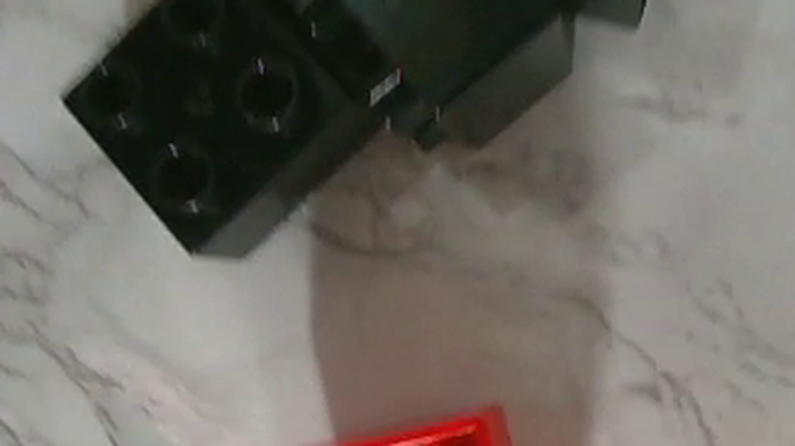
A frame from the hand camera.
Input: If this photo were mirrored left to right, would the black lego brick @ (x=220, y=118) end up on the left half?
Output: no
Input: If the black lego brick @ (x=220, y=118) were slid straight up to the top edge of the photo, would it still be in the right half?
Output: no
